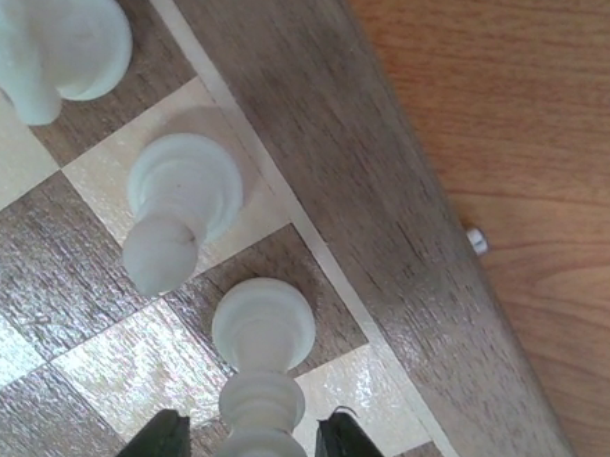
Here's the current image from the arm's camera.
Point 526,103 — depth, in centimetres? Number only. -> 12.0
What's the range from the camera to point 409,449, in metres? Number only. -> 0.123
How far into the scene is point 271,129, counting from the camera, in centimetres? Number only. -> 9.4
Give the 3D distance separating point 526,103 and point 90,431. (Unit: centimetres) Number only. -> 11.9
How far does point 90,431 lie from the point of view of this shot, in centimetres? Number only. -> 11.6
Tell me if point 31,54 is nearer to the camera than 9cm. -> yes
